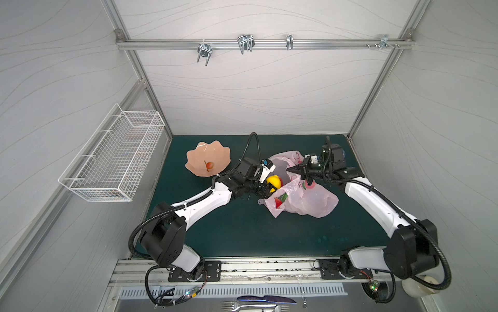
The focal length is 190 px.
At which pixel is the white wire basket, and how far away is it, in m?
(108, 169), 0.685 m
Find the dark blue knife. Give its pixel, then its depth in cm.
(269, 298), 69.4 cm
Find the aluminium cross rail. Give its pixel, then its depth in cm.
(121, 44), 78.8 cm
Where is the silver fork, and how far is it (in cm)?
(232, 305), 67.2 cm
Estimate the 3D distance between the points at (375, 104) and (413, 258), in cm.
87.1
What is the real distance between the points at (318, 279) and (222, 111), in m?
0.946
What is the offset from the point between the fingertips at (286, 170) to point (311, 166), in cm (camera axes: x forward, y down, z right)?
-7.6, -2.3, 8.1
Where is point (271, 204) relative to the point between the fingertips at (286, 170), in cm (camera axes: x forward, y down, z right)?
-0.1, 14.4, -6.7
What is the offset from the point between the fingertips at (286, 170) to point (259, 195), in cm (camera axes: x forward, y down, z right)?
-5.4, 9.3, -11.8
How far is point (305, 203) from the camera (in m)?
0.753
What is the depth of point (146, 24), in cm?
79.8
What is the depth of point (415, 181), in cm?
78.5
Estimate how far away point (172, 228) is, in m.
0.428
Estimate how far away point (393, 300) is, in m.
0.691
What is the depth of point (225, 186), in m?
0.599
